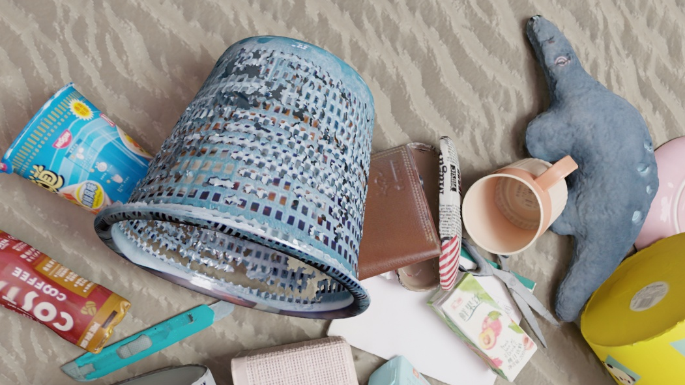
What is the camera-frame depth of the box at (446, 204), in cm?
62.3
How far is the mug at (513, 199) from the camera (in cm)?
62.0
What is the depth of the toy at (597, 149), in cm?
67.9
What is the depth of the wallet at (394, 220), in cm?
60.1
